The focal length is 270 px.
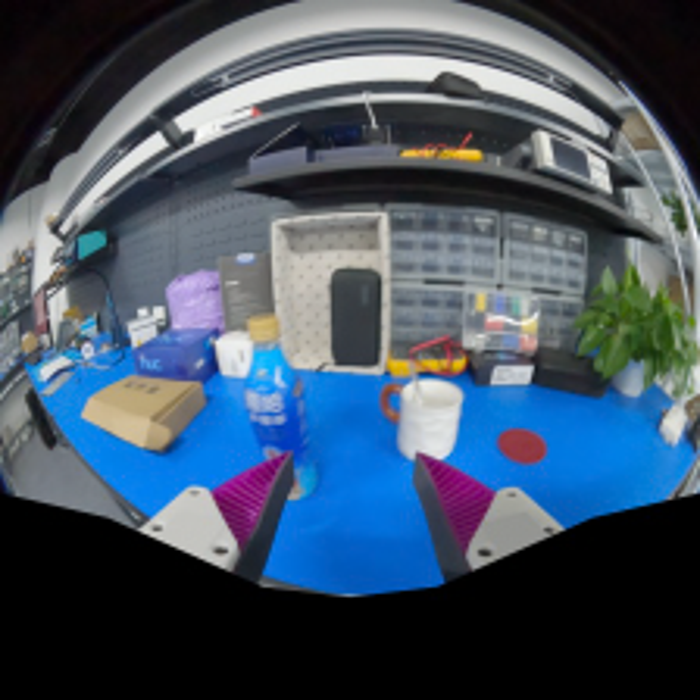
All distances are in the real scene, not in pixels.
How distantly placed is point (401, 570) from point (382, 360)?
445 mm

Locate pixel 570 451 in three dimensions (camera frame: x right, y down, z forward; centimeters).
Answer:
(35.1, 16.6, 30.3)

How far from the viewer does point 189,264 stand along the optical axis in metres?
0.897

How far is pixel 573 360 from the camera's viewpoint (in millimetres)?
463

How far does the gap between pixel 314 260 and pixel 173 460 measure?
521 mm

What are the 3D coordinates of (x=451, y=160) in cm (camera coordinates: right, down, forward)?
(18.2, -34.2, 38.4)

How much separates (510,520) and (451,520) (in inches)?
0.88

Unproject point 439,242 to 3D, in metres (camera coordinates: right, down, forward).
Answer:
(0.201, -0.245, 0.574)

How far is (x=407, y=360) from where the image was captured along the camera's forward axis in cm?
58.3

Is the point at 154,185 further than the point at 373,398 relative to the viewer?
Yes

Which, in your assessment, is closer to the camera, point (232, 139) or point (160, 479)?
point (160, 479)

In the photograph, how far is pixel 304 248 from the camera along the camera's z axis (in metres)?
0.619

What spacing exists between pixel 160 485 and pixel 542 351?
2.547ft

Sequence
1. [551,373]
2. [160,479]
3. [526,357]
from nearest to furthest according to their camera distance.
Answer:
1. [160,479]
2. [551,373]
3. [526,357]

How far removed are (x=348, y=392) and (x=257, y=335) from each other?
0.332 metres

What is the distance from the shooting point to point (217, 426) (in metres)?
0.434

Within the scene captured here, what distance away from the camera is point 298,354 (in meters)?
0.700

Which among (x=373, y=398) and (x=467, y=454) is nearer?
(x=467, y=454)

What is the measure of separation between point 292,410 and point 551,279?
2.222 feet

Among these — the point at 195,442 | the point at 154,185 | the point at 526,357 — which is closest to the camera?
the point at 195,442

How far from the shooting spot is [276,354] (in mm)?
246

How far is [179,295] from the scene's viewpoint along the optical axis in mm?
652

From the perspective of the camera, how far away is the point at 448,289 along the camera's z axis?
607 mm
